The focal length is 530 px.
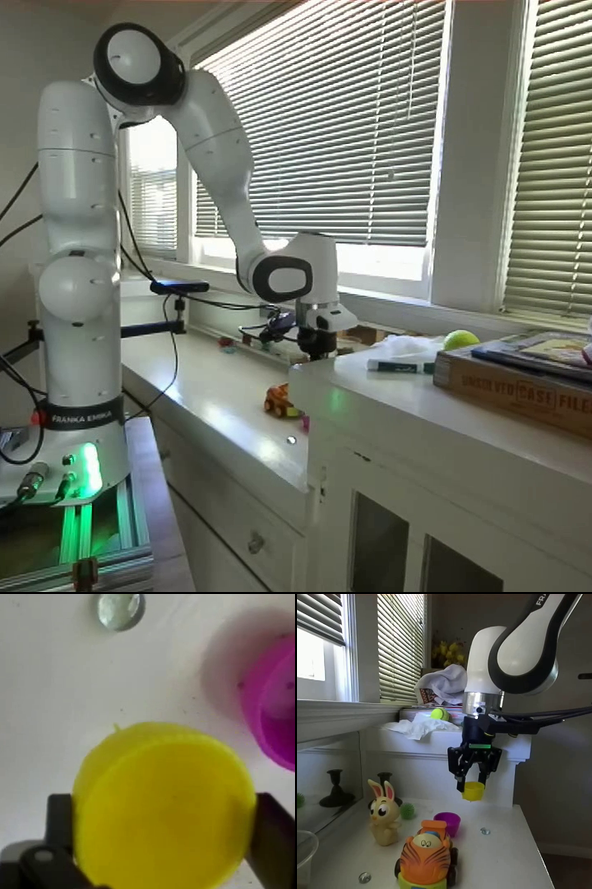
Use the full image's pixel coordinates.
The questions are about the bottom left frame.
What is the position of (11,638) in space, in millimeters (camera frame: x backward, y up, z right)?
(-222, 45, -58)

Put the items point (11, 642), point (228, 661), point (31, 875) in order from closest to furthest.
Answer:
1. point (31, 875)
2. point (11, 642)
3. point (228, 661)

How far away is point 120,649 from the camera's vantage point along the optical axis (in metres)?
0.23

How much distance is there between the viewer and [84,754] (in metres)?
0.25

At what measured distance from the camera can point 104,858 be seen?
16.2cm

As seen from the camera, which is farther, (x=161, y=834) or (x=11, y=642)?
(x=11, y=642)

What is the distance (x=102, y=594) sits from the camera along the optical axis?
22.4 cm

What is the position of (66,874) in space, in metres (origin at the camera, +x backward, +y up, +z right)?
(-0.113, -0.029, -0.018)

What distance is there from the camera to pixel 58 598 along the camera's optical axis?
0.723 ft

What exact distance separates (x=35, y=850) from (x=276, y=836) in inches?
2.57

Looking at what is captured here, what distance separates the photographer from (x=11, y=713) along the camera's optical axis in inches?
9.21

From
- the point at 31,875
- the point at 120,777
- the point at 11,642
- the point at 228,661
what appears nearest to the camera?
the point at 31,875

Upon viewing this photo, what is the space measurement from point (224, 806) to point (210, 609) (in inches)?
4.12

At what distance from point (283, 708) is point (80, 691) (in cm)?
9.7

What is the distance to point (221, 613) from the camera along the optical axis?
0.786 ft

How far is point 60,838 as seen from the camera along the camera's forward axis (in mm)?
132

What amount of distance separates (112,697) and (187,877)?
0.328ft

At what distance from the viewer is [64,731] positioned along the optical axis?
0.799 ft

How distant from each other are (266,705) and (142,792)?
11.8 centimetres

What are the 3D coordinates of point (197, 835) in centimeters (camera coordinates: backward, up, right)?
(-16.8, -3.0, 1.5)

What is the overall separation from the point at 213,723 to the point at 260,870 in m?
0.11
